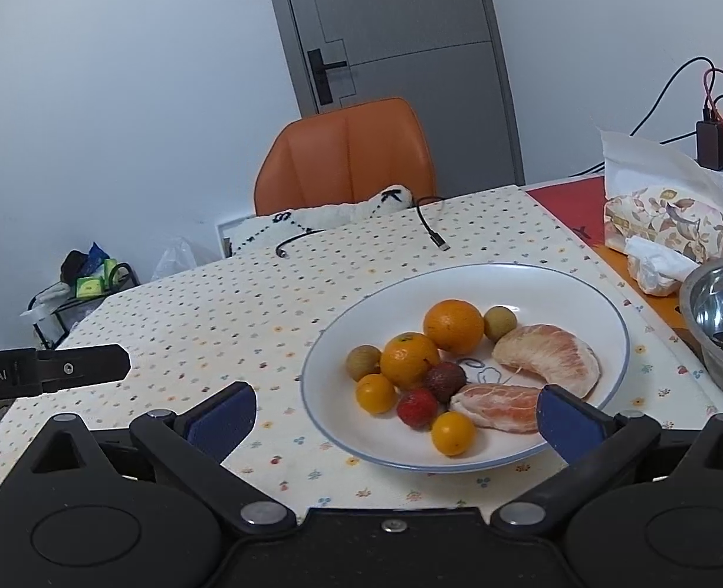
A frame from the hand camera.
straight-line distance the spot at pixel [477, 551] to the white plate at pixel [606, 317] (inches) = 9.7
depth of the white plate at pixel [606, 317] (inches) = 9.9
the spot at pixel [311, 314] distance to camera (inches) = 17.4
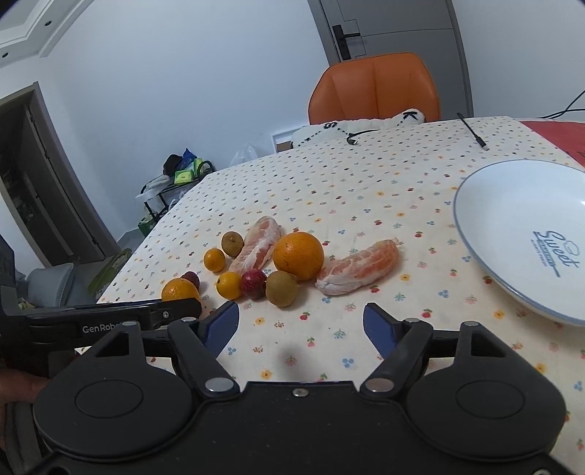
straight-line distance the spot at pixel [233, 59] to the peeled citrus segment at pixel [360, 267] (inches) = 70.7
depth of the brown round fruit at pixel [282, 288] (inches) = 8.1
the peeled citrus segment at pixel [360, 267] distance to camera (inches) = 7.8
